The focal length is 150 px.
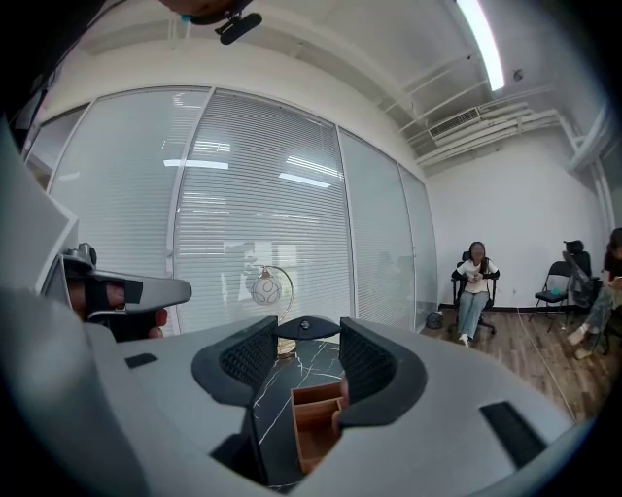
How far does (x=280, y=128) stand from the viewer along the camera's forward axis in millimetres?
895

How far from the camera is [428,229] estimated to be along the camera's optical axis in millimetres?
1919

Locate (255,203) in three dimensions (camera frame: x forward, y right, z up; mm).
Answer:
(766, -308, 239)

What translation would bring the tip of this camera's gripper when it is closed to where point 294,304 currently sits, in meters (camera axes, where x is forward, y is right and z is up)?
(0.704, -0.084, -0.281)

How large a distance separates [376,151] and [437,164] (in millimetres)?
1709

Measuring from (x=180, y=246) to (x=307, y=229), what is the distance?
69.7cm

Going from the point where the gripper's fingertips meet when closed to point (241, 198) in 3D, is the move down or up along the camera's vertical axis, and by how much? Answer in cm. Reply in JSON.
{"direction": "up", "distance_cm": 31.3}

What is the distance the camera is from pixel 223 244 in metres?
0.667

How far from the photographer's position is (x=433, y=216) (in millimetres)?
2106

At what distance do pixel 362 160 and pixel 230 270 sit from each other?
57.13 inches

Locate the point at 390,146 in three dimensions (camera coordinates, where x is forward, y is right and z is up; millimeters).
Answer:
(1634, 1084, 1375)

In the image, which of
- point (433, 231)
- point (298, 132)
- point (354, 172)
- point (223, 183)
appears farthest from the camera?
point (433, 231)

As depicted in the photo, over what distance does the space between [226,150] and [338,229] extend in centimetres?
88.1

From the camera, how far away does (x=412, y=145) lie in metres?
2.153

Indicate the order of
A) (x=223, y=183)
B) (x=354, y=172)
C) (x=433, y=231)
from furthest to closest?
(x=433, y=231) → (x=354, y=172) → (x=223, y=183)

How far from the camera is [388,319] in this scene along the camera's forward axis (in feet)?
3.899

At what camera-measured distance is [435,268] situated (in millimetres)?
1956

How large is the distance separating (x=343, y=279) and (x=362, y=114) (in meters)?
2.041

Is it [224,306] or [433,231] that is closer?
[224,306]

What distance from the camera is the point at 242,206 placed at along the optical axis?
732 mm

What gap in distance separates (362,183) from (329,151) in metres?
0.394

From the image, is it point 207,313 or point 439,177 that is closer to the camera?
point 207,313

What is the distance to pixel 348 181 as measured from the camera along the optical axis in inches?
44.43

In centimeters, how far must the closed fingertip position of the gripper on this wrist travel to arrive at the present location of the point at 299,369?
54.4

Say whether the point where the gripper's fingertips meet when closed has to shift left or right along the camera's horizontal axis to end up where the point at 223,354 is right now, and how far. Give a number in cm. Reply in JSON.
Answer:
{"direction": "left", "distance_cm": 3.4}

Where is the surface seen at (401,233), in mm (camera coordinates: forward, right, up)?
(1452, 993, 143)

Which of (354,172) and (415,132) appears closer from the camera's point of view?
(354,172)
